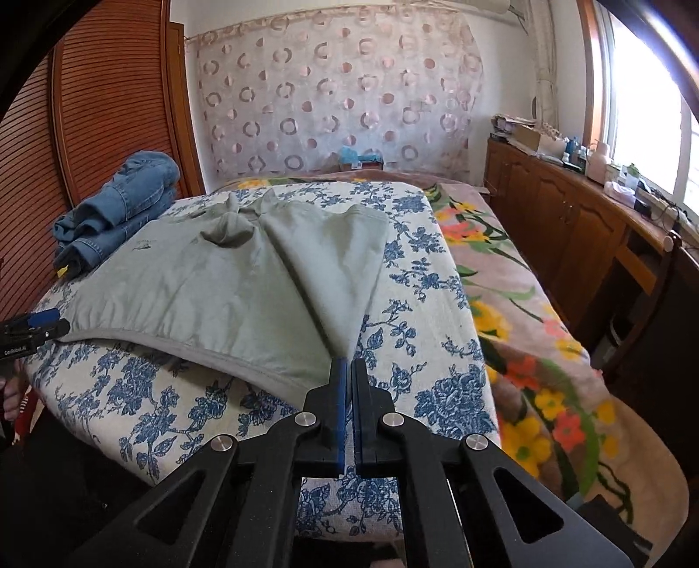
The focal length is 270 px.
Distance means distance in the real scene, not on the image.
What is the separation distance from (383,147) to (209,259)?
193.8 centimetres

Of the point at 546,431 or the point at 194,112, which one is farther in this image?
the point at 194,112

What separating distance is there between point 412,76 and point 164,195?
188.6 cm

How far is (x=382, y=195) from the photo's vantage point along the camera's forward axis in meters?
0.404

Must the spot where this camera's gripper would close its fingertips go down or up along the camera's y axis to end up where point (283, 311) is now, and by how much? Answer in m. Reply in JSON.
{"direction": "up", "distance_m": 0.027}

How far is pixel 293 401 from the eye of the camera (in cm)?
13.8

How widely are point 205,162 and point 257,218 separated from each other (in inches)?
88.49

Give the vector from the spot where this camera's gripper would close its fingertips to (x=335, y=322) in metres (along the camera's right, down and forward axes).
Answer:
(-0.009, -0.021, 0.050)

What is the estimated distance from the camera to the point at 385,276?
0.799ft

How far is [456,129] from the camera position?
160.8cm

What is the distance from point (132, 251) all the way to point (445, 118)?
205.9 centimetres

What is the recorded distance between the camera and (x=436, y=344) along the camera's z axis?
18.4 centimetres

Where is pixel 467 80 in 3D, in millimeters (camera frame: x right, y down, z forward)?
(871, -1588, 1344)

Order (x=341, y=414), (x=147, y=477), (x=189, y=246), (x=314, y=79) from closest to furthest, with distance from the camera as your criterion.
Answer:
(x=341, y=414), (x=147, y=477), (x=189, y=246), (x=314, y=79)

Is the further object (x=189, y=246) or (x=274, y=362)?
(x=189, y=246)

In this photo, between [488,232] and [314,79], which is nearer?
[488,232]

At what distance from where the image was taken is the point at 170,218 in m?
0.390

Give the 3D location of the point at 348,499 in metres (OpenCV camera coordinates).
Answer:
(0.001, 0.102, 0.110)

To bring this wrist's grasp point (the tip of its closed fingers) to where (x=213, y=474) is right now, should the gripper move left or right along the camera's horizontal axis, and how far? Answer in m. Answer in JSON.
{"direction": "left", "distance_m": 0.036}

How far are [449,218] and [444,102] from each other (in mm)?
1281

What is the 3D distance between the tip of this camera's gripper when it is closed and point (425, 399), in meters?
0.057

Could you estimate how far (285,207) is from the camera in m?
0.328

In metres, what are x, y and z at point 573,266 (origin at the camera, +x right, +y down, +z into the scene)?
(1.042, -0.149, 0.919)

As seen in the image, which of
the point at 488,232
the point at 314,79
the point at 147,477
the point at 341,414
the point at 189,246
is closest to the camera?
the point at 341,414

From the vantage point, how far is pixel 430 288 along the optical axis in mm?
230

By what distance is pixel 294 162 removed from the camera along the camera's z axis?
76.02 inches

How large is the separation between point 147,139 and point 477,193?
1.639m
